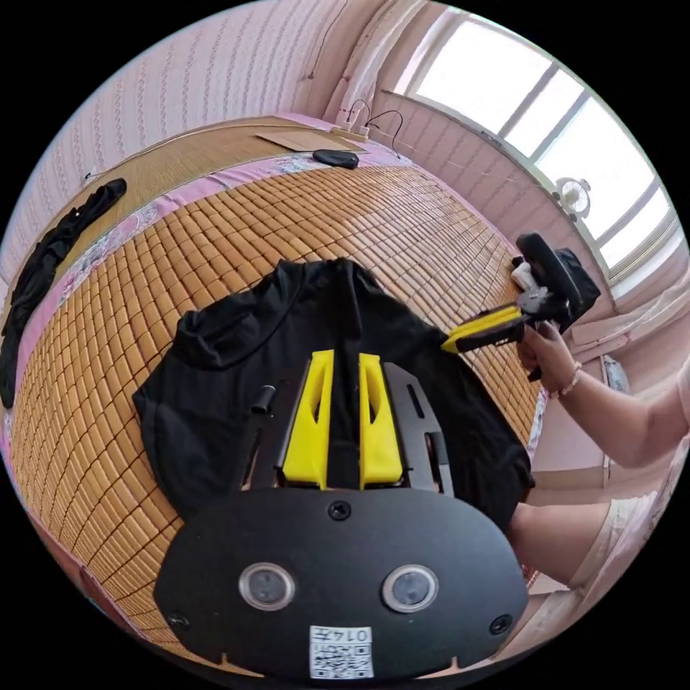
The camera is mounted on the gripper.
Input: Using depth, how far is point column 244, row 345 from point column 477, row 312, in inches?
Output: Close to 18.3 inches.
